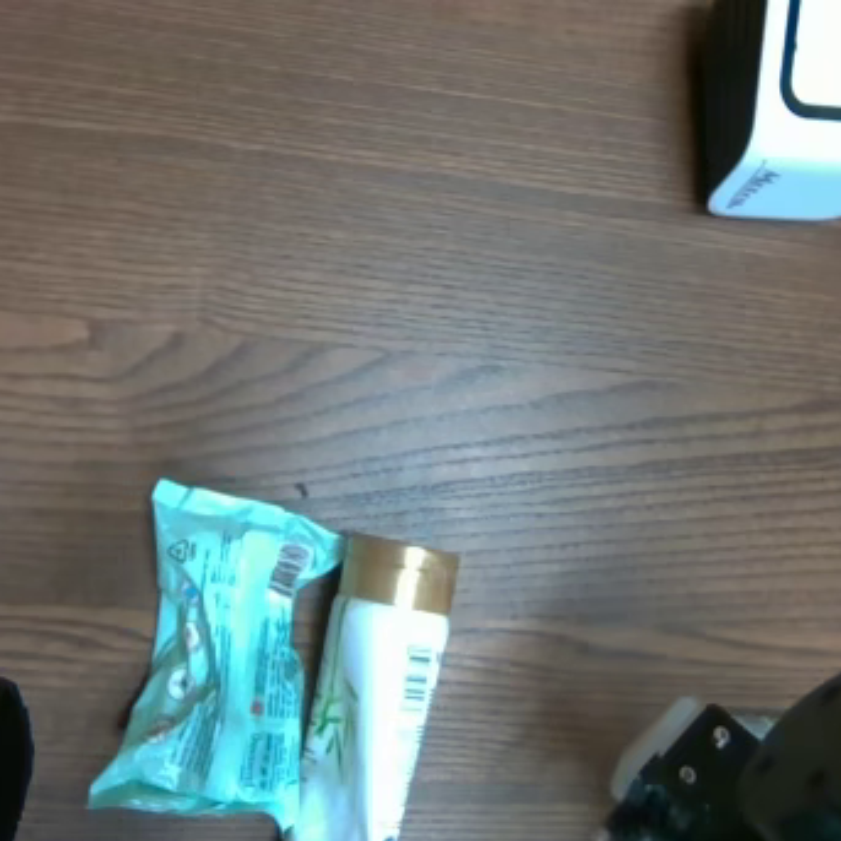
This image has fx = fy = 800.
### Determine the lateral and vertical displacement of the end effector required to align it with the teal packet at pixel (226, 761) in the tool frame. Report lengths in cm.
8.0 cm left and 17.1 cm down.

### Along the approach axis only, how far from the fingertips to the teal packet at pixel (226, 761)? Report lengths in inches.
5.9 in.

